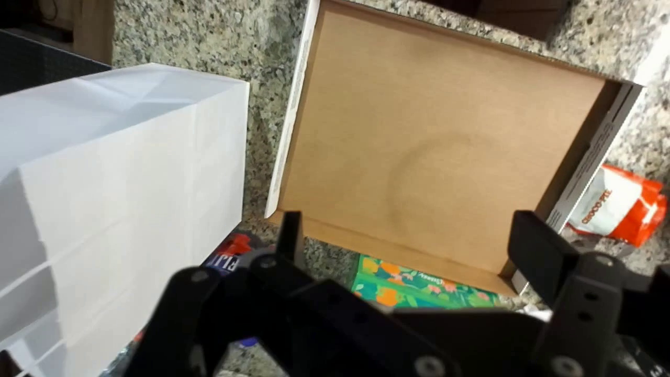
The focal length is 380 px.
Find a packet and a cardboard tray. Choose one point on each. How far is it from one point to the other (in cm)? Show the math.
Packet: at (616, 206), depth ≈ 48.8 cm
Cardboard tray: at (430, 131), depth ≈ 52.5 cm
Gap in the image plane ≈ 25.0 cm
Depth gap = 52.5 - 48.8 = 3.7 cm
Distance = sqrt(gap in the image plane^2 + depth gap^2) = sqrt(25.0^2 + 3.7^2) = 25.3 cm
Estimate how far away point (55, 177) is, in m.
0.254
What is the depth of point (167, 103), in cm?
39.6
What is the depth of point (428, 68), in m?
0.494
